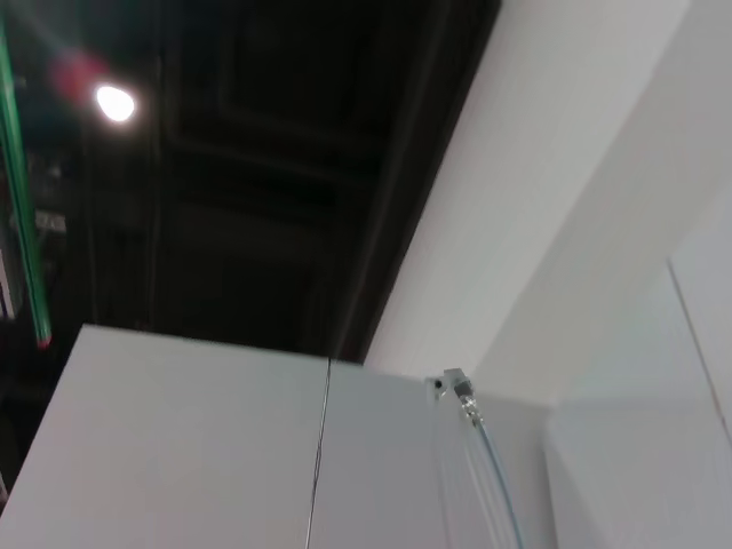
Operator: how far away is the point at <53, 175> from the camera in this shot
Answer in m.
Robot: Estimated at 4.10 m.
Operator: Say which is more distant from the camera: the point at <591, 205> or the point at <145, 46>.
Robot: The point at <145, 46> is farther.
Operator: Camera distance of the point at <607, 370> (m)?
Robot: Approximately 1.00 m.
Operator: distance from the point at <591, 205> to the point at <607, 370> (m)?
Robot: Best guess: 0.56 m.
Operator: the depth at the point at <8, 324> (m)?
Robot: Maybe 4.30 m.
